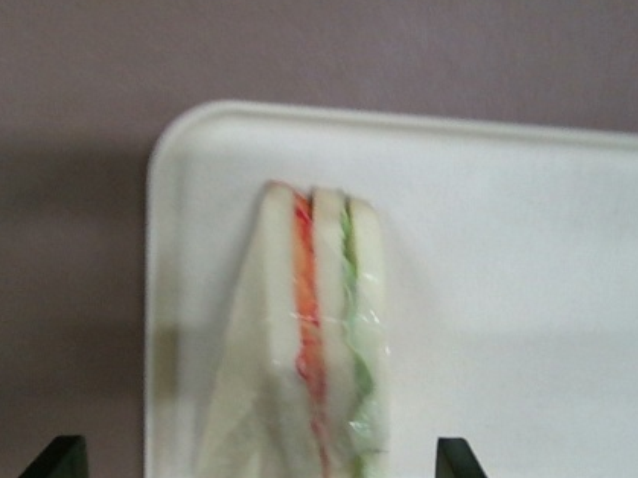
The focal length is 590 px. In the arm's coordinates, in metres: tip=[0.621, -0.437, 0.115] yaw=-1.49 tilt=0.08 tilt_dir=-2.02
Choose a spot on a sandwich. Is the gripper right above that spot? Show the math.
Sandwich: pixel (328, 384)
Going straight down, the gripper lands at: (266, 351)
Gap right in the image ≈ 0.024 m
Gap up in the image ≈ -0.012 m
Image right, in the arm's axes = (cos(yaw), sin(yaw)) = (cos(-1.49), sin(-1.49)) = (0.081, -0.997)
Image up, in the arm's axes = (-sin(yaw), cos(yaw)) = (0.997, 0.081)
Move = gap right × image right + gap up × image up = 0.024 × (0.081, -0.997) + (-0.012) × (0.997, 0.081) = (-0.010, -0.025) m
Goal = tip + move = (0.621, -0.437) + (-0.010, -0.025) = (0.611, -0.462) m
Length of the move = √((-0.010)² + (-0.025)²) = 0.027 m
Lined up (within 0.02 m)? 0.027 ≥ 0.02, so no
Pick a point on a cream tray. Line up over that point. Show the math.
Cream tray: pixel (582, 280)
Going straight down, the gripper lands at: (266, 351)
Gap right in the image ≈ 0.148 m
Gap up in the image ≈ 0.016 m
Image right, in the arm's axes = (cos(yaw), sin(yaw)) = (cos(-1.49), sin(-1.49)) = (0.081, -0.997)
Image up, in the arm's axes = (-sin(yaw), cos(yaw)) = (0.997, 0.081)
Move = gap right × image right + gap up × image up = 0.148 × (0.081, -0.997) + 0.016 × (0.997, 0.081) = (0.028, -0.146) m
Goal = tip + move = (0.621, -0.437) + (0.028, -0.146) = (0.649, -0.583) m
Length of the move = √(0.028² + (-0.146)²) = 0.149 m
Lined up to begin with (within 0.02 m)? 0.149 ≥ 0.02, so no
